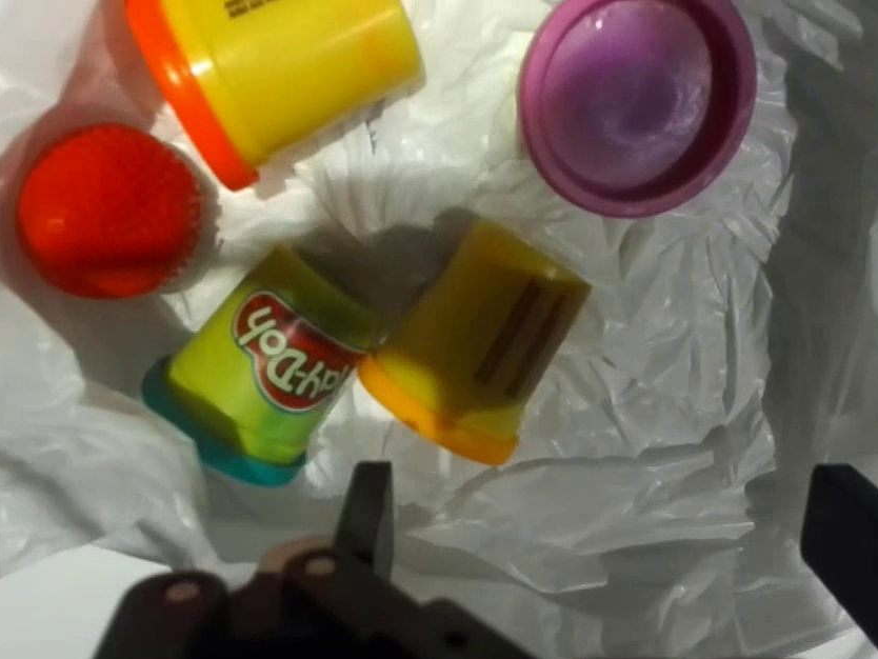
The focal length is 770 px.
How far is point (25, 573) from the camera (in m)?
0.28
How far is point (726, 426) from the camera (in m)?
0.26
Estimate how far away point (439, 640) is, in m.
0.09
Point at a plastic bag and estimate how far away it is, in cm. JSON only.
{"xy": [857, 314], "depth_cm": 22.2}
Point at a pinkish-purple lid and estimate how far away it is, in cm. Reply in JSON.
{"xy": [637, 87], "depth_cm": 16.9}
